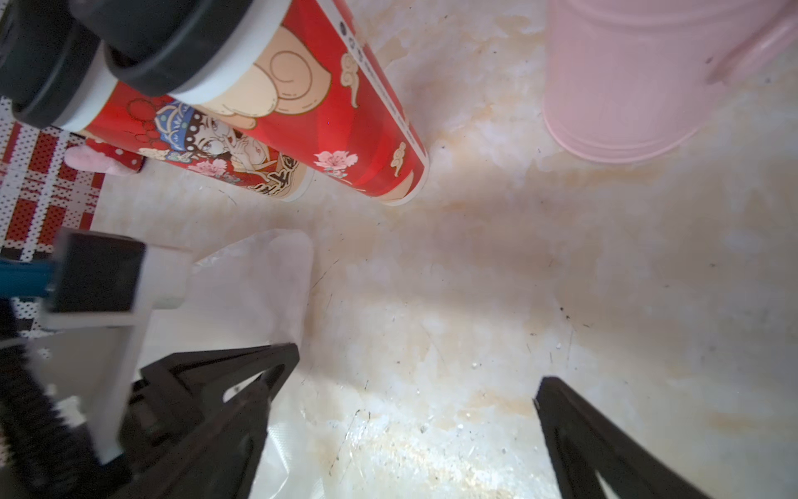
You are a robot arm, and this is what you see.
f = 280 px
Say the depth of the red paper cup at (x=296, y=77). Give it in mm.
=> approx. 107 mm
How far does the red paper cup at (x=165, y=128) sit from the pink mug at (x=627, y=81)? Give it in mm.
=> approx. 251 mm
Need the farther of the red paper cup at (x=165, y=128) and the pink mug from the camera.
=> the red paper cup
